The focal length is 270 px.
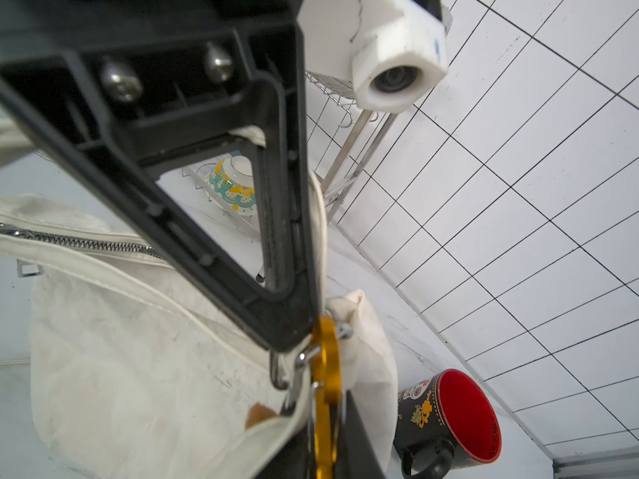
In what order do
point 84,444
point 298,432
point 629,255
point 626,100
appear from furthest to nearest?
point 629,255 → point 626,100 → point 84,444 → point 298,432

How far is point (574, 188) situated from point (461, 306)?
27.3 centimetres

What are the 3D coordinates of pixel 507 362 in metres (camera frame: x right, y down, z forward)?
(0.376, 0.230, 0.538)

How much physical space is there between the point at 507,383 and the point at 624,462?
0.18 m

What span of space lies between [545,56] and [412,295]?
45.6 cm

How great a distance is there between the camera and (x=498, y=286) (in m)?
0.52

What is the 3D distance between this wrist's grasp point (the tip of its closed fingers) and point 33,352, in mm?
352

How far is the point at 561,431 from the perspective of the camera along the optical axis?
0.51 meters

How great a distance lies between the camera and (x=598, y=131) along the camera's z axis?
1.277 feet

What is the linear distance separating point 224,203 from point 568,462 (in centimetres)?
77.4

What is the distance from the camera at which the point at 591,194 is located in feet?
1.35

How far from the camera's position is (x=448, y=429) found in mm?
335

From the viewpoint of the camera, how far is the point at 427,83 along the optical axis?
4.07 inches

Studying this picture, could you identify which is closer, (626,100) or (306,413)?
(306,413)

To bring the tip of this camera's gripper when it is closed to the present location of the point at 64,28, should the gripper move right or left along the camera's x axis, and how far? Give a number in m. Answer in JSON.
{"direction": "left", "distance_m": 0.046}

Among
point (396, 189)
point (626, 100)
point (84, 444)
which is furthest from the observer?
point (396, 189)

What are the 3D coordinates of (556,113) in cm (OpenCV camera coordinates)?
(36.0, -17.9, 40.9)

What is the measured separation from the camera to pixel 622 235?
400mm

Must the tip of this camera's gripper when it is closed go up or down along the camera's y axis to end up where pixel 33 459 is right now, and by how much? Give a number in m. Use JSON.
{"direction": "down", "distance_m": 0.134}

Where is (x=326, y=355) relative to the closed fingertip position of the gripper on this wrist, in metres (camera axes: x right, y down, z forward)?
(0.002, -0.018, -0.015)

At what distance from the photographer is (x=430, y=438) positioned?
0.36 m

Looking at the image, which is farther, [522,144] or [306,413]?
[522,144]

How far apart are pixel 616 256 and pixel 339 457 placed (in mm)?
564

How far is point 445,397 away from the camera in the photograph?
0.41m

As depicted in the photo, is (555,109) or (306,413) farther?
(555,109)

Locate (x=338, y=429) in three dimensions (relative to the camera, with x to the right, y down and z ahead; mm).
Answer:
(5, 46, 70)

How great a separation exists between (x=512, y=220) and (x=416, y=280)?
0.721ft
